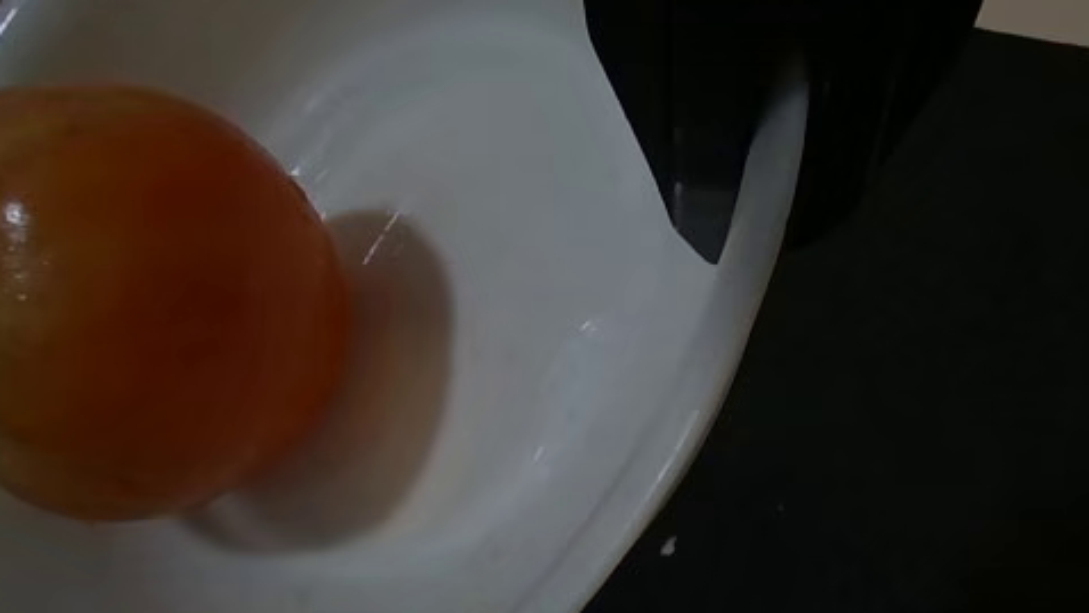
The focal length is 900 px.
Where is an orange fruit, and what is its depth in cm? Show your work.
Location: (140, 304)
Edges: (150, 90), (150, 516)
Span in pixels = 516 − 90 = 426 px
Physical span ≈ 6.2 cm
Depth = focal length × physical span ÷ span in pixels = 900 × 6.2 ÷ 426 = 13.1 cm
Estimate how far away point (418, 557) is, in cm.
13.4
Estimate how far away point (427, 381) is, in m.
0.14
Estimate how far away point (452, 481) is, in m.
0.14
